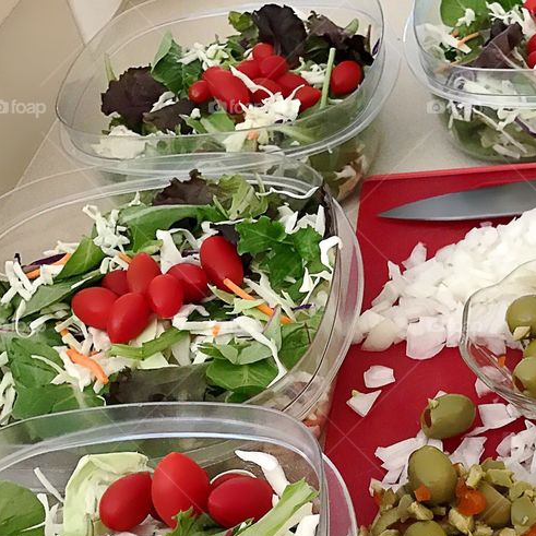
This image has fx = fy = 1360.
- Measure how far the glass bowl located at [507, 352] and the shredded carrot located at [252, 297] are from each other. Give it in millimeters. Just the number.
= 124
